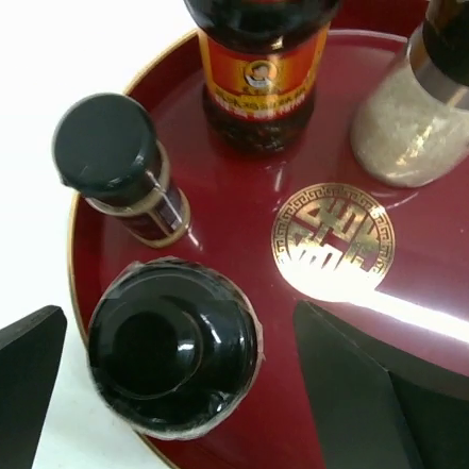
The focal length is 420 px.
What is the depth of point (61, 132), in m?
0.157
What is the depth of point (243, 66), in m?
0.174
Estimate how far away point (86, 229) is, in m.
0.245
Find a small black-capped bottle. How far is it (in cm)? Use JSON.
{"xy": [109, 153], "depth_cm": 15.2}
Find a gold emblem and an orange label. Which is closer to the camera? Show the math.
Gold emblem: at (333, 241), depth ≈ 24.2 cm
Orange label: at (257, 87), depth ≈ 18.7 cm
Depths: 18.7 < 24.2
Closer to the camera: orange label
